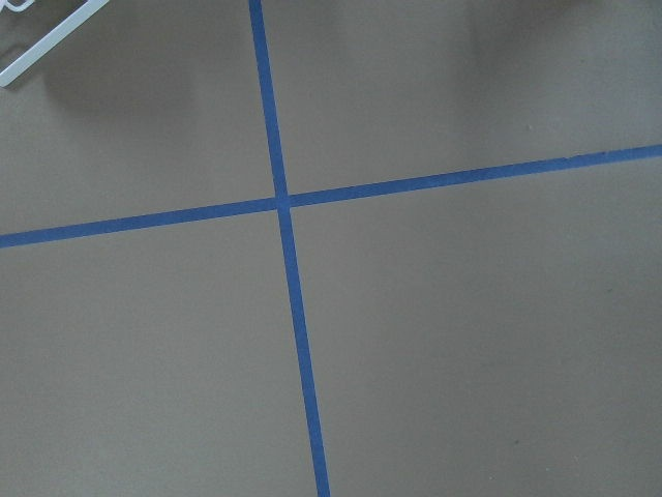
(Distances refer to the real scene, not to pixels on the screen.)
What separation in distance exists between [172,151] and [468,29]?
0.255 m

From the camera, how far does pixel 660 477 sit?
39.2cm

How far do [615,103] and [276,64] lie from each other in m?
0.276

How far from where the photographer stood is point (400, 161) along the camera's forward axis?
15.12 inches

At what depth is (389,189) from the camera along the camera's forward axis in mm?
384

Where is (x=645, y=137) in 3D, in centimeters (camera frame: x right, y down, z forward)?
(25.7, -9.3, 39.1)

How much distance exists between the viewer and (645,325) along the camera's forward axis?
15.38 inches

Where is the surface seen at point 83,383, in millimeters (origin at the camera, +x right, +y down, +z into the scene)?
(-194, 104, 376)

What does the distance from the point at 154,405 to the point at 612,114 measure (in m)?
0.435

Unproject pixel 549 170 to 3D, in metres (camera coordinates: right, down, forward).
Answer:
(0.176, -0.065, 0.388)

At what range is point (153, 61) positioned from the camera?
0.376 meters

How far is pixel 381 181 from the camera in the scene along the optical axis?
1.259ft

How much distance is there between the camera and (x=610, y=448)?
0.390 meters

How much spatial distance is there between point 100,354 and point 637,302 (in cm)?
43.2

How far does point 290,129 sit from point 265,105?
0.027m

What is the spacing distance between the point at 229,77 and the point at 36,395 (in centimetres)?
29.1

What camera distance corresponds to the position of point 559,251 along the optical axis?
1.274ft

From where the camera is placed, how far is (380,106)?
38.3 cm
